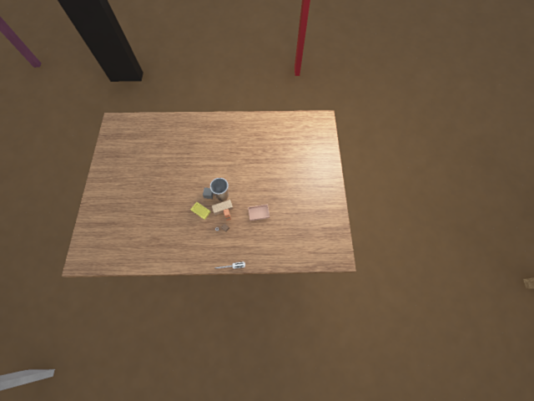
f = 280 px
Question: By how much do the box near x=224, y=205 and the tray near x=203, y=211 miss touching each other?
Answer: Around 0.012 m

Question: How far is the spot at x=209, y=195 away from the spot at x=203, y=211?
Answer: Around 0.078 m

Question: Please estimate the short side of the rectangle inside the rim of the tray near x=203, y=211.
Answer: Around 0.032 m

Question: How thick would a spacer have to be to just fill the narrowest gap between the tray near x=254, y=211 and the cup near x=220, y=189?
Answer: Around 0.101 m

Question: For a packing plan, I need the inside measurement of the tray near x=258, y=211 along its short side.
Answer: Around 0.054 m

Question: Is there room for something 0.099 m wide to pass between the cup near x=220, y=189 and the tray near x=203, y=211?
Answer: Nope

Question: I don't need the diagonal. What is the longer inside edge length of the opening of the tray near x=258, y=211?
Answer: Around 0.082 m

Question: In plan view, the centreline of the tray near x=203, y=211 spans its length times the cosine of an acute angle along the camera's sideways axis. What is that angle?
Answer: Around 34°

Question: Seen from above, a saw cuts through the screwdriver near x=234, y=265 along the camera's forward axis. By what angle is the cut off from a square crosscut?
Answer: Around 7°

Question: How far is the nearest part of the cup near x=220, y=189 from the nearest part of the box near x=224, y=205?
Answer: Around 0.012 m

